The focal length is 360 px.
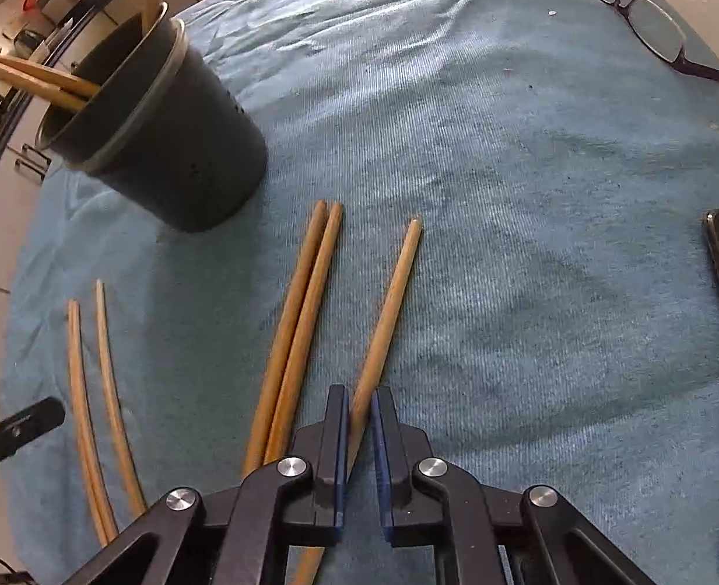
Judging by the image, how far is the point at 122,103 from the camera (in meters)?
0.094

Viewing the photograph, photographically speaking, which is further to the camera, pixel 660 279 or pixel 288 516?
pixel 660 279

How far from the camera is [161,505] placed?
0.196 feet

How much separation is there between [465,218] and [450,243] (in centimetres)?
1.3

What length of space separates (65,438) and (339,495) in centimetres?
23.7

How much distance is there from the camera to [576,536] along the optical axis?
51 millimetres

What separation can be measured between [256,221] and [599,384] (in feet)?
0.544

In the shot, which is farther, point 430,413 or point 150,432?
point 150,432

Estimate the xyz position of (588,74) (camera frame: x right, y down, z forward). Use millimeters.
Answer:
(125, -121, 140)

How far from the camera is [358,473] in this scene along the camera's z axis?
0.399 ft

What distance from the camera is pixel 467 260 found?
13.4cm

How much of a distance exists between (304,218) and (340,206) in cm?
1.9

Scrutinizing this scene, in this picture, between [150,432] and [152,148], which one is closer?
[152,148]

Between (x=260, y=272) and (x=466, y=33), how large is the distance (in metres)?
0.186

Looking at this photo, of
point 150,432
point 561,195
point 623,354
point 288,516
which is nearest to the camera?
point 288,516

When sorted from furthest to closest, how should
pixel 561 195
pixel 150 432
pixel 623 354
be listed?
pixel 150 432 → pixel 561 195 → pixel 623 354

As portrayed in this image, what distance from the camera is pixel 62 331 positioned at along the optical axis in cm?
20.3

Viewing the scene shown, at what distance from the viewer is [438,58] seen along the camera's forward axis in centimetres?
16.8

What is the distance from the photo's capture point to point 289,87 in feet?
0.639

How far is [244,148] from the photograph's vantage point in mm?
160

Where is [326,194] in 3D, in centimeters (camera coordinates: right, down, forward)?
(-1.5, -4.6, 16.2)

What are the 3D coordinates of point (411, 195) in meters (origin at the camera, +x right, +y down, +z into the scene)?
(0.022, -0.041, 0.148)
